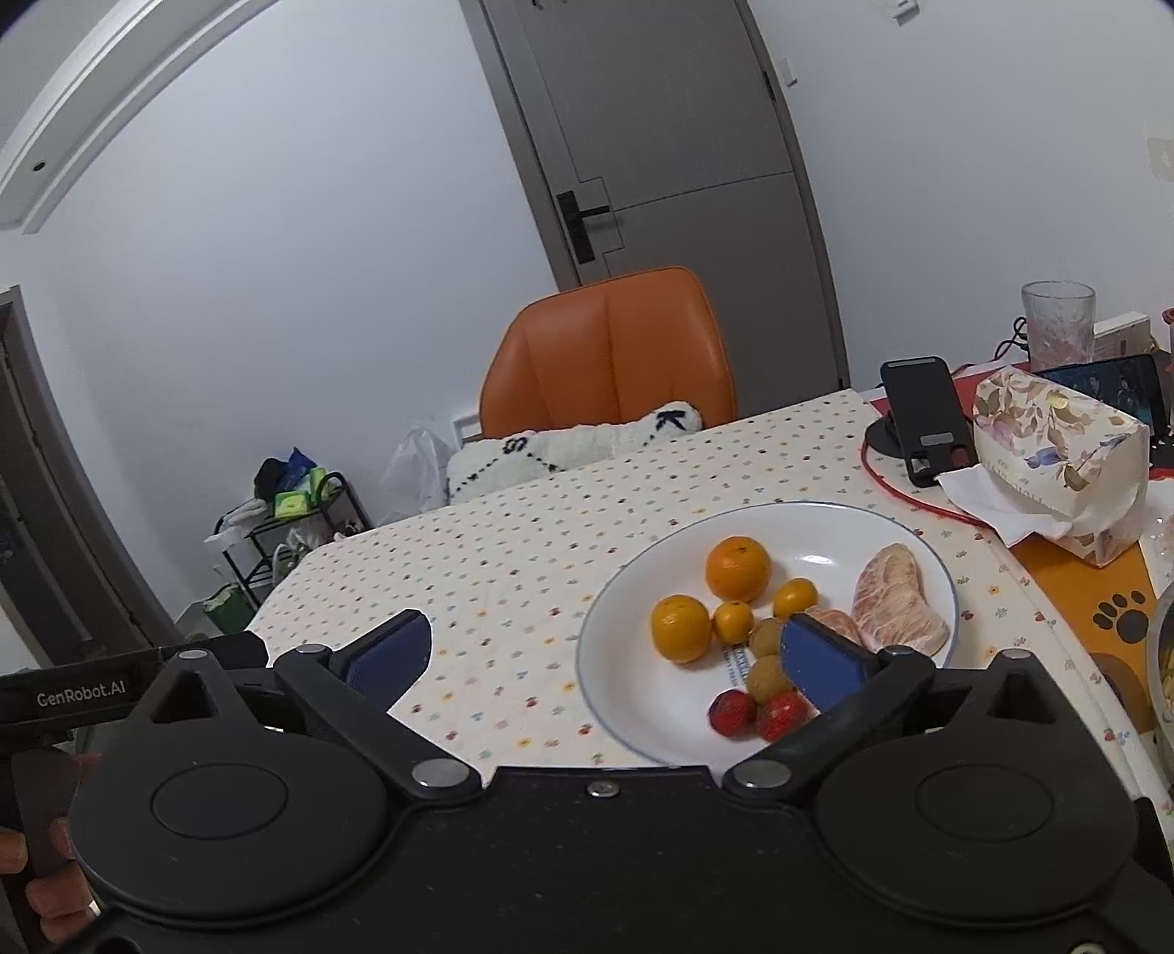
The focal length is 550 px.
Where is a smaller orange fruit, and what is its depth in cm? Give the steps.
Position in the image: (731, 617)
Endpoints: (733, 600), (733, 645)
Span in the image = 645 - 600 = 45 px
Physical span: about 2.5 cm
Distance = focal length * physical span / span in the image = 550 * 2.5 / 45 = 30.6 cm
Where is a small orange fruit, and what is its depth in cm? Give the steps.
Position in the image: (739, 561)
Endpoints: (706, 565), (771, 572)
Span in the image = sqrt((771 - 706)^2 + (572 - 565)^2) = 65 px
Physical span: about 4.0 cm
Distance = focal length * physical span / span in the image = 550 * 4.0 / 65 = 33.8 cm
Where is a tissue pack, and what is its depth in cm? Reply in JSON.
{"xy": [1073, 459], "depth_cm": 23.5}
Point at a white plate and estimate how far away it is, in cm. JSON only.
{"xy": [654, 704], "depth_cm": 27.7}
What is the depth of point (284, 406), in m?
1.805
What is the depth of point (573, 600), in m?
0.398
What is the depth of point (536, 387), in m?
0.940
